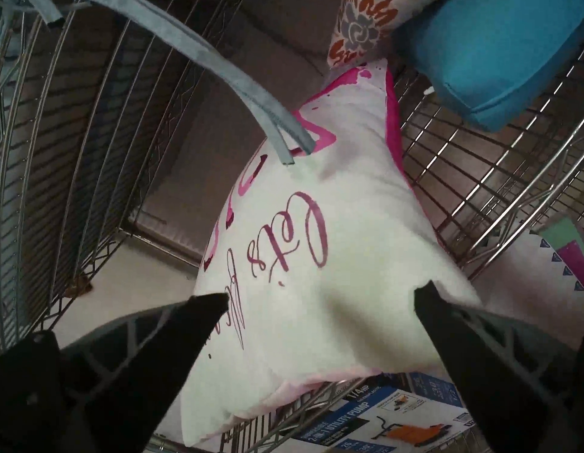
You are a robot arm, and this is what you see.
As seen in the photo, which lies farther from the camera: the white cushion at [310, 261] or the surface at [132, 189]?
Farther: the surface at [132, 189]
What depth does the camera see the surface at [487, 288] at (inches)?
The surface at [487, 288] sits about 20.6 inches away.
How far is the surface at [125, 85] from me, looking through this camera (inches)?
I'd say 13.9 inches.
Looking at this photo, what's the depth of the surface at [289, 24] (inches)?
Somewhere near 24.3 inches.
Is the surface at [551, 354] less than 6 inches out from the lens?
Yes
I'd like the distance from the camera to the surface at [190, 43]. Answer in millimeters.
The depth is 135 millimeters.
